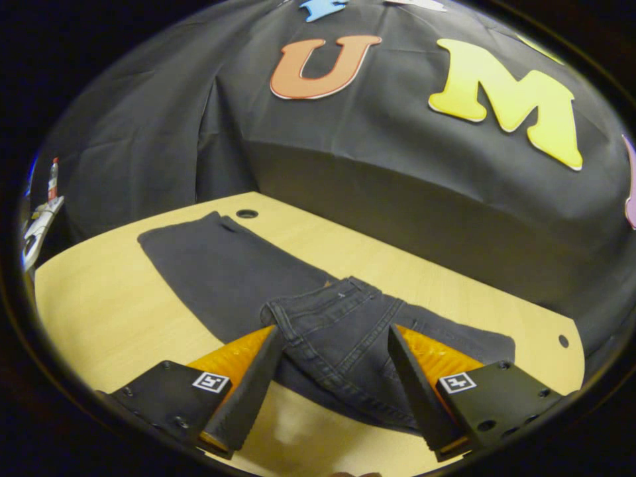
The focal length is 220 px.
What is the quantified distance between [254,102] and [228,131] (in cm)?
12.6

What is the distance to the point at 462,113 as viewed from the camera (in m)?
0.25

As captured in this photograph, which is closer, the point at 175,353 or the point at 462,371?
the point at 462,371

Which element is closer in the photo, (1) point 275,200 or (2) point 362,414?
(2) point 362,414

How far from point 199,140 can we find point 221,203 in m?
0.29

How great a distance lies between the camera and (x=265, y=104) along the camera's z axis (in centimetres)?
47.8

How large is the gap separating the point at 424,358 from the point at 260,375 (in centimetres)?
8.8

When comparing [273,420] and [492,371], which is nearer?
[492,371]

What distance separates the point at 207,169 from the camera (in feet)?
2.05

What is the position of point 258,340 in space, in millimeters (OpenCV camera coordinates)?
(-39, 71, 119)

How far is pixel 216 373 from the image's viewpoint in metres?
0.07

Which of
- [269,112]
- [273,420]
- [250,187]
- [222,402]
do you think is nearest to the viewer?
[222,402]

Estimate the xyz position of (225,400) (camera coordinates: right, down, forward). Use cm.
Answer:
(-3.8, 6.9, 5.5)

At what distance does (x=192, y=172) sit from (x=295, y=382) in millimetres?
752

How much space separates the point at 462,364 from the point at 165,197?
923 millimetres

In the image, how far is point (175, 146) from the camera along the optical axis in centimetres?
56.8

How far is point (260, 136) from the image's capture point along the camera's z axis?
505 millimetres

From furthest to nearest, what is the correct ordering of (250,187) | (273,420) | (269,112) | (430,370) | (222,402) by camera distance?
1. (250,187)
2. (269,112)
3. (273,420)
4. (430,370)
5. (222,402)

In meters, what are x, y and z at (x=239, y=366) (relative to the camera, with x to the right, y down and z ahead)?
(-0.041, 0.071, 0.086)

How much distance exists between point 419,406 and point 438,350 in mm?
42

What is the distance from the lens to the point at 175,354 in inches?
5.69

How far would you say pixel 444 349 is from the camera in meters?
0.09

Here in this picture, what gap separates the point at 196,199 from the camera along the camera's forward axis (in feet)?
2.27
